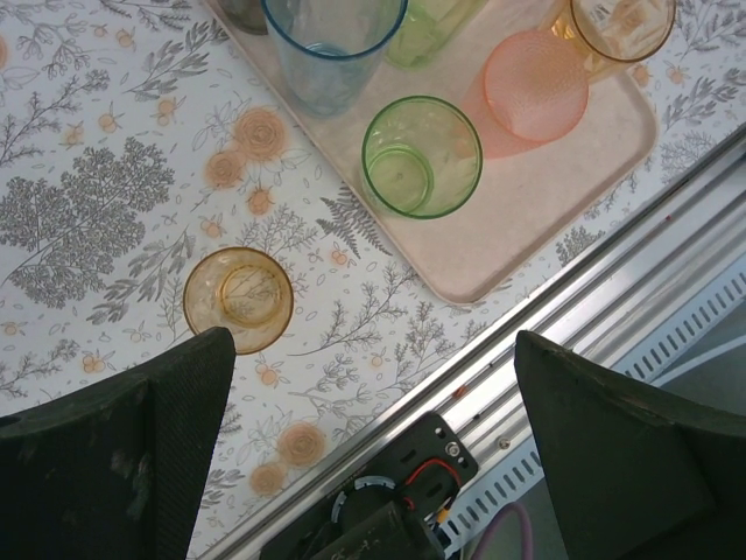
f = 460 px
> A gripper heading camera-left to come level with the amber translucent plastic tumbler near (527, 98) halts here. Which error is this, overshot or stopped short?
Overshot.
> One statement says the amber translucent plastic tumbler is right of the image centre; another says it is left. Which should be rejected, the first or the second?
The second.
